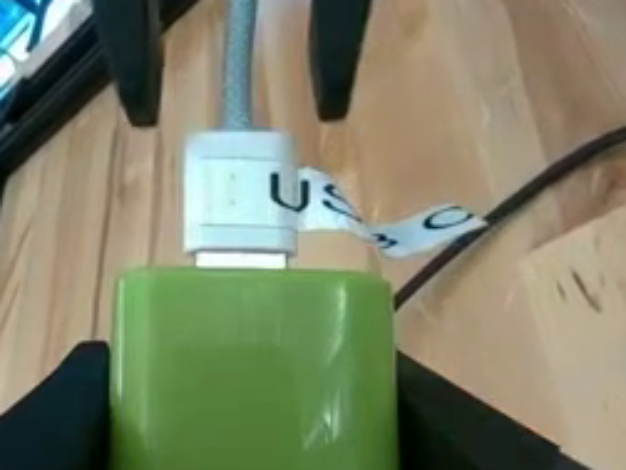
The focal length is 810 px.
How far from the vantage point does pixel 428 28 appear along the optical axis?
1.204 ft

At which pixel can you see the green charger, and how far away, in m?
[254,441], 0.087 m

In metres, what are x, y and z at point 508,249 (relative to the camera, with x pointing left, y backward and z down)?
(-0.061, -0.277, 0.005)

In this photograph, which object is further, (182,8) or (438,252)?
(182,8)

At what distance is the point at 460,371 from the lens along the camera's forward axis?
0.264 m

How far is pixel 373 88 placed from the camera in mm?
371

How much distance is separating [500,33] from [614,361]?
151 mm

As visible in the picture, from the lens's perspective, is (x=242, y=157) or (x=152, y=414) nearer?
(x=152, y=414)

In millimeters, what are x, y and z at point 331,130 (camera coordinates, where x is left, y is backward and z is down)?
(-7, -375, -47)

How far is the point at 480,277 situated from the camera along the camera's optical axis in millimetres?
279

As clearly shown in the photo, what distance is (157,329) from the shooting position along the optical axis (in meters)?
0.088

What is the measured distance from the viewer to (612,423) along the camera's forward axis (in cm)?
22.6

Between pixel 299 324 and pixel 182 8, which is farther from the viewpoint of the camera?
pixel 182 8

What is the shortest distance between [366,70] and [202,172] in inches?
11.28

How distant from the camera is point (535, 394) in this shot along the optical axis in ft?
0.804

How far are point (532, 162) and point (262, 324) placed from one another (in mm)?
216

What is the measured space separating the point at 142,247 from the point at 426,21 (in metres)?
0.188

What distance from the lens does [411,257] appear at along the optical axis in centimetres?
29.9
